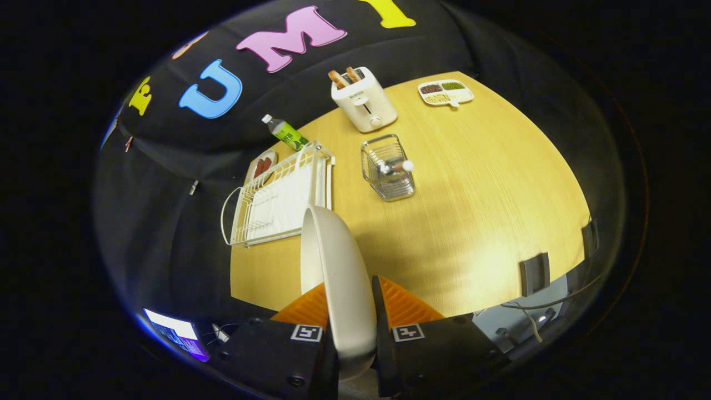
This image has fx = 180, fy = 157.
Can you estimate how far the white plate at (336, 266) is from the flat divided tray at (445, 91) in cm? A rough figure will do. 58 centimetres
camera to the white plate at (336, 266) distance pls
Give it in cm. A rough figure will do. 10 centimetres
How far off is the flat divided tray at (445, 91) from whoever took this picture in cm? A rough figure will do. 39 centimetres
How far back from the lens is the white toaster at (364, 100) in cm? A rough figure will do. 35 centimetres
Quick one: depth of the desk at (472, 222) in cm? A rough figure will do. 26 centimetres
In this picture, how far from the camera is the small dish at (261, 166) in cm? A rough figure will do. 68 centimetres
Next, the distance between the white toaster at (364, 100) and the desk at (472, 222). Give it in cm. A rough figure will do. 37 centimetres
